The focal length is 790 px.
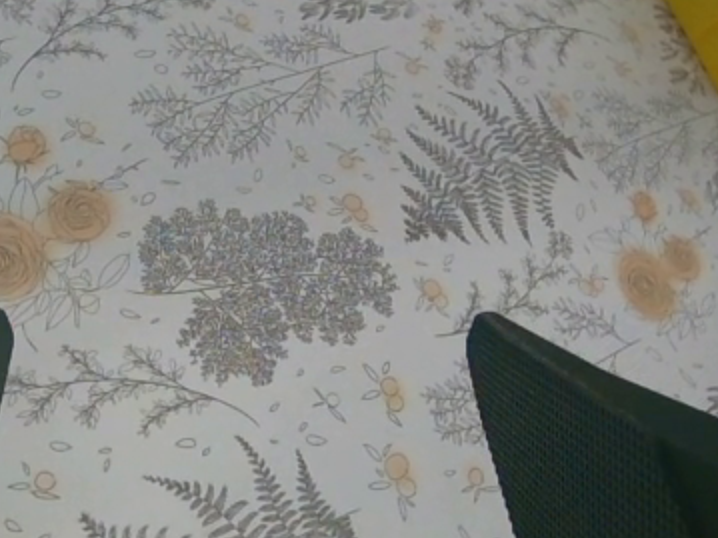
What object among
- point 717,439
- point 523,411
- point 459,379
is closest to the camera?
point 717,439

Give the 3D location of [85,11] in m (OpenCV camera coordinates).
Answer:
(-0.136, -0.129, 0.372)

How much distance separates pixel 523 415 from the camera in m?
0.126

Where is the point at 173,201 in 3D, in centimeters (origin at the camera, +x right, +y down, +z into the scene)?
(-8.7, -3.2, 35.7)

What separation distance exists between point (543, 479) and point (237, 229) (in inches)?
10.58

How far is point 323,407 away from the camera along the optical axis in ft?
1.171

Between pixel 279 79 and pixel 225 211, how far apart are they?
9.0 cm

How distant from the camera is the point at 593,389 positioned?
0.108 metres

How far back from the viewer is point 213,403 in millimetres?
332

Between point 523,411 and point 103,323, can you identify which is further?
point 103,323

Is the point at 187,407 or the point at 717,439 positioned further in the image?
the point at 187,407

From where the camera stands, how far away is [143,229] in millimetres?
345

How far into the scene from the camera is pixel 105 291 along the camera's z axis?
1.068 feet

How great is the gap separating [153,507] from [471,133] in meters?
0.280

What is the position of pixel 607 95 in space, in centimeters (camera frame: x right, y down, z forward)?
(16.3, -11.6, 54.5)

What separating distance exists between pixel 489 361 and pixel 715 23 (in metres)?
0.541

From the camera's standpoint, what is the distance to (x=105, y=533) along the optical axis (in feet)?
0.958

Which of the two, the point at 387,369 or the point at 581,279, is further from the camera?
the point at 581,279

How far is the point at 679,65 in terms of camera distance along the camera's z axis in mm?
599

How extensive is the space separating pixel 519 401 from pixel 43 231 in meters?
0.253

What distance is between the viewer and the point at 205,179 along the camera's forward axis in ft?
1.214

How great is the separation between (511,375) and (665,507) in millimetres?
46

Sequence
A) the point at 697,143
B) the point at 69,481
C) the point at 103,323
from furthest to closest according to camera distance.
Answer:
the point at 697,143 → the point at 103,323 → the point at 69,481
